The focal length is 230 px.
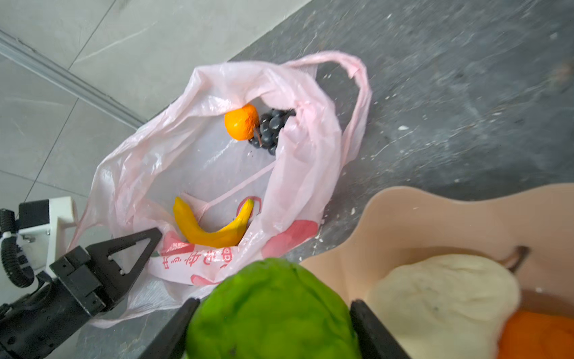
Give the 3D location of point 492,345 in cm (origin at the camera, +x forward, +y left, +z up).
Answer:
(12.5, -10.9, -8.2)

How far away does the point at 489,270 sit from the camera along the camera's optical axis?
0.477ft

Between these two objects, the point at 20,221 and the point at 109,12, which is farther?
the point at 109,12

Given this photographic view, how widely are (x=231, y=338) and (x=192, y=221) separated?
0.344 meters

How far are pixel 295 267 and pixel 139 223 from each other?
32.1 centimetres

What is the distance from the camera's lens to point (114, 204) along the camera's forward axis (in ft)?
1.037

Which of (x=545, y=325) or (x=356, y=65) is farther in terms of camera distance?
(x=356, y=65)

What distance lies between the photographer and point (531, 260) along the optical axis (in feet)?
0.488

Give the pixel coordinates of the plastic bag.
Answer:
(304, 145)

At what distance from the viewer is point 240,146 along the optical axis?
0.412 m

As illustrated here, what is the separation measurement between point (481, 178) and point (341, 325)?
0.204m

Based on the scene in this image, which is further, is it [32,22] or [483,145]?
[32,22]

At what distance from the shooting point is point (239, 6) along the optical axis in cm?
48.5

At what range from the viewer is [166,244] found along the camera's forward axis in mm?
300

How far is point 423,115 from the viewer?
0.819ft

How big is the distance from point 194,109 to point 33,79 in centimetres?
64.4

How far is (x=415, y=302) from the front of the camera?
0.141 metres

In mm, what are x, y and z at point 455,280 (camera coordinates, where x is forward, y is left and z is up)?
(143, -103, -58)
